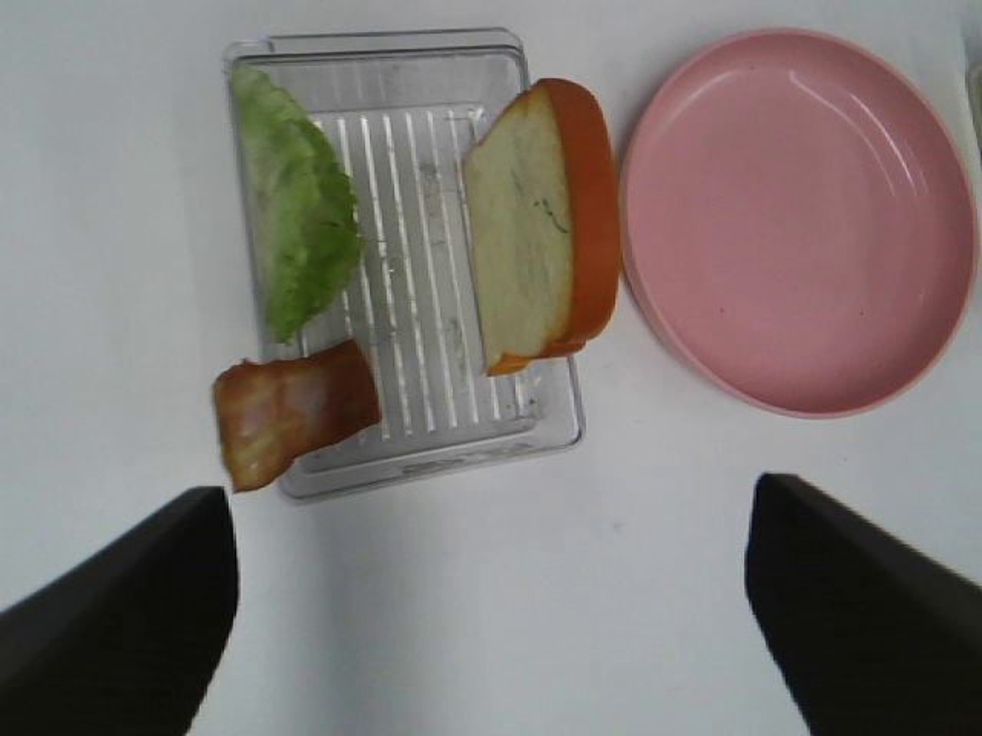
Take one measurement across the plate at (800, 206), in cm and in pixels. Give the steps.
Real size ~ 20.6 cm
Edge pixels: (800, 31), (800, 414)
Size in the image = 414 - 31 = 383 px
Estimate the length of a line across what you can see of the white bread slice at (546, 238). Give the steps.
Real size ~ 9.9 cm
Edge pixels: (531, 88), (558, 355)
Size in the image = sqrt((558 - 531)**2 + (355 - 88)**2) = 268 px
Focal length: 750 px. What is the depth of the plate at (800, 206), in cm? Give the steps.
Depth = focal length * real size / size in the image = 750 * 20.6 / 383 = 40.3 cm
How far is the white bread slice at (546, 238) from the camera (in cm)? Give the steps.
Depth = focal length * real size / size in the image = 750 * 9.9 / 268 = 27.7 cm
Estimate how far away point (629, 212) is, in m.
0.380
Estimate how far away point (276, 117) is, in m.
0.295
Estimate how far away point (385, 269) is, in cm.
37.4
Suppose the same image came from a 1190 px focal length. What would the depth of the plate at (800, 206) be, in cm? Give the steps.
Depth = focal length * real size / size in the image = 1190 * 20.6 / 383 = 64.0 cm
